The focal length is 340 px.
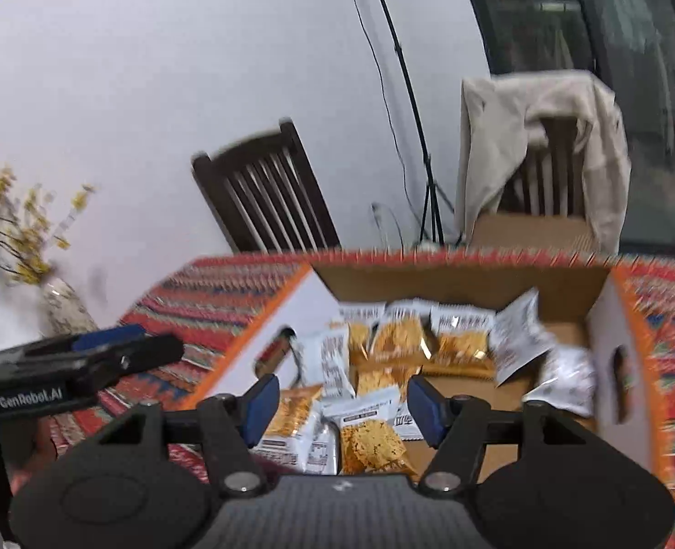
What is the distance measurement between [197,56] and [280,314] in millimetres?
817

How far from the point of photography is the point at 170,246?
0.732m

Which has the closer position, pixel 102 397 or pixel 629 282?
pixel 629 282

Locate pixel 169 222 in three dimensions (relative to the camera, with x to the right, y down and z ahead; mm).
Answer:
(-393, -126, 725)

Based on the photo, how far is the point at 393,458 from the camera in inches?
8.00

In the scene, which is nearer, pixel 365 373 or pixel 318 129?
pixel 365 373

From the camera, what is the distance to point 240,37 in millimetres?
837

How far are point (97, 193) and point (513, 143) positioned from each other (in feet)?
3.540

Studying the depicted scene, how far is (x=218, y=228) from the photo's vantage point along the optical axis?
84.8 cm

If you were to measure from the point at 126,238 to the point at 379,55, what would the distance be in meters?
1.327

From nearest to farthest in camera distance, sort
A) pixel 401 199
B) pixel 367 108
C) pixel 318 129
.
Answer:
pixel 318 129 → pixel 367 108 → pixel 401 199

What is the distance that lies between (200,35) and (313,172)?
0.608 meters

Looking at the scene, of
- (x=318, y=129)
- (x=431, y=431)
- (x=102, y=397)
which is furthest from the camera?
(x=318, y=129)

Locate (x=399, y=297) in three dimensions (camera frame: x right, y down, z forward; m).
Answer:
(0.067, 0.025, 0.362)

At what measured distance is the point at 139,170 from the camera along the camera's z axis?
647 mm

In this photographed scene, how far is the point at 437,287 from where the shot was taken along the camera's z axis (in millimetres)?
335

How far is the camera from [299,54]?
1039 mm

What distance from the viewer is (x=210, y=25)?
74.3 centimetres

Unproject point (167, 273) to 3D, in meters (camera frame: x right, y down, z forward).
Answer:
(-0.397, -0.007, 0.727)

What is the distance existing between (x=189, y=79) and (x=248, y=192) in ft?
1.189

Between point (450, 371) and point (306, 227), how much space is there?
0.863 metres

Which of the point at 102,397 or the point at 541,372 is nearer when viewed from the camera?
the point at 541,372

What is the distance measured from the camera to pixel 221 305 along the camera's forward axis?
0.527 m
